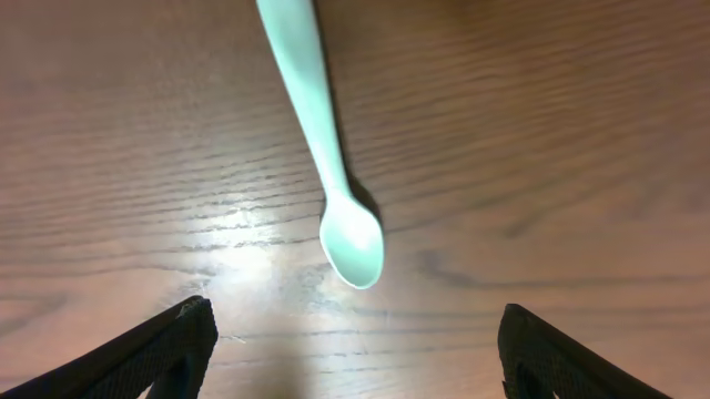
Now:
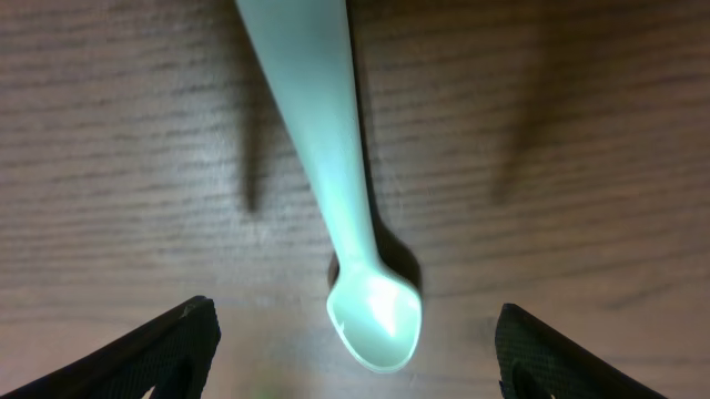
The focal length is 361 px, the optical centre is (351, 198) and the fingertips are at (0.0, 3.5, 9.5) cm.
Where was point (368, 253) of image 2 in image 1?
[343, 184]
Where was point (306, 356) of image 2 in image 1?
[304, 295]
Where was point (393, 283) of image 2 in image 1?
[360, 211]
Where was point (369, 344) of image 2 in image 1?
[350, 267]
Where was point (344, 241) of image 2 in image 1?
[327, 173]
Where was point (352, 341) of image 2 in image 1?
[337, 265]
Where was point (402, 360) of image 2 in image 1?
[373, 279]
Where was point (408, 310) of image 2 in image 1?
[373, 232]
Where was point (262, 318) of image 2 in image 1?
[269, 258]
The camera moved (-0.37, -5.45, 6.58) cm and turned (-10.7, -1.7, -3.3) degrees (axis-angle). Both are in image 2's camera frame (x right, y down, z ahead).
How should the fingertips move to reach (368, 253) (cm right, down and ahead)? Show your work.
Same point in image 1: (343, 184)
Lens distortion: small
With the camera's turn undone = (343, 184) rotated by (10.7, 1.7, 3.3) degrees = (356, 115)
Parallax in y = 115 - 253 = -138 px
Pixels from centre = 115 - 198 = -83 px
Depth = (focal length * move down - pixels from centre * move ahead) / parallax = (361 * (-5.45) - (-83) * 6.58) / (-138) = (-1967.45 - (-546.14)) / (-138) = -1421.31 / (-138) = 10.3 cm
Right of the camera = (x - centre x) * depth / focal length = (368 - 351) * 10.3 / 361 = 0.5 cm
Down from the camera = (y - centre y) * depth / focal length = (253 - 198) * 10.3 / 361 = 1.6 cm
From the fingertips = (right, down, depth) - fingertips = (0.5, 1.6, 10.3) - (0.0, 3.5, 9.5) = (0.5, -1.9, 0.8) cm
Is that point where the fingertips would close? no
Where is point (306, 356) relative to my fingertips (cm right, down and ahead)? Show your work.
Same point in image 1: (304, 295)
Lens distortion: small
With the camera's turn undone = (304, 295) rotated by (10.7, 1.7, 3.3) degrees = (313, 223)
Parallax in y = 223 - 356 = -133 px
Pixels from centre = 223 - 198 = 25 px
Depth = (focal length * move down - pixels from centre * move ahead) / parallax = (361 * (-5.45) - 25 * 6.58) / (-133) = (-1967.45 - 164.5) / (-133) = -2131.95 / (-133) = 16.0 cm
Right of the camera = (x - centre x) * depth / focal length = (306 - 351) * 16.0 / 361 = -2.0 cm
Down from the camera = (y - centre y) * depth / focal length = (356 - 198) * 16.0 / 361 = 7.0 cm
From the fingertips = (right, down, depth) - fingertips = (-2.0, 7.0, 16.0) - (0.0, 3.5, 9.5) = (-2.0, 3.5, 6.5) cm
Is that point where the fingertips would close? no
